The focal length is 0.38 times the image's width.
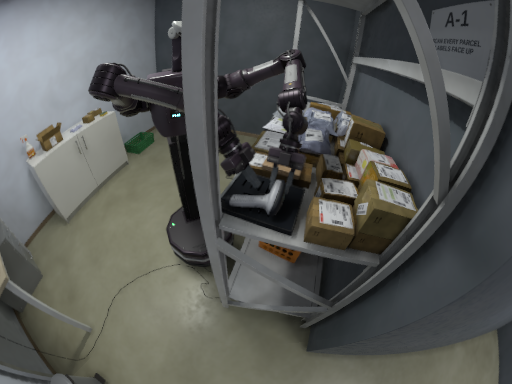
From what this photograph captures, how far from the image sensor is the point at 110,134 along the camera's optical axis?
1833 millimetres

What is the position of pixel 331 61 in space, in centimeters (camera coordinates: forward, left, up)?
(200.0, -98.2, 169.7)

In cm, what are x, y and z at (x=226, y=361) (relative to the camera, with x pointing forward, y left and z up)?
(89.1, 18.7, -107.3)

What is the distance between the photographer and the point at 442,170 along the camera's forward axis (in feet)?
0.824

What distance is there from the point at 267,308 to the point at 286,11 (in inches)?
120.67

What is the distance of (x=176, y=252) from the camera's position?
50.59 inches

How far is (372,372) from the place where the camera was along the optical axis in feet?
2.529

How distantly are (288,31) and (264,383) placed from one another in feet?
11.363

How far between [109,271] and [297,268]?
152.7cm

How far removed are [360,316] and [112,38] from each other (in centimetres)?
363.1

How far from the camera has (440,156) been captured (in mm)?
239

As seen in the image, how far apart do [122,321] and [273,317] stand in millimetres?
1108

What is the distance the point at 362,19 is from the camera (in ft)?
3.341

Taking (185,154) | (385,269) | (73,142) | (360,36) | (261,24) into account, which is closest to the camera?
(385,269)

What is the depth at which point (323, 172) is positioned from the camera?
68.1 cm

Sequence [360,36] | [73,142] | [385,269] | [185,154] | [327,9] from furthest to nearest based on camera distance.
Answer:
[327,9] > [73,142] > [360,36] > [185,154] > [385,269]

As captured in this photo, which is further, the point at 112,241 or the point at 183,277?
the point at 112,241

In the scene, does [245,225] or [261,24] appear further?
[261,24]

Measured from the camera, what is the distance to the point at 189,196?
125.6cm

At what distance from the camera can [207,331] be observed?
1.035 metres

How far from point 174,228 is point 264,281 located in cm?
74.8

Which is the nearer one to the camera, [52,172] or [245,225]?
[245,225]

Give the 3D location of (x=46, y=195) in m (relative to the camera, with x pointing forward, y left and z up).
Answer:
(1.254, 2.333, -0.039)
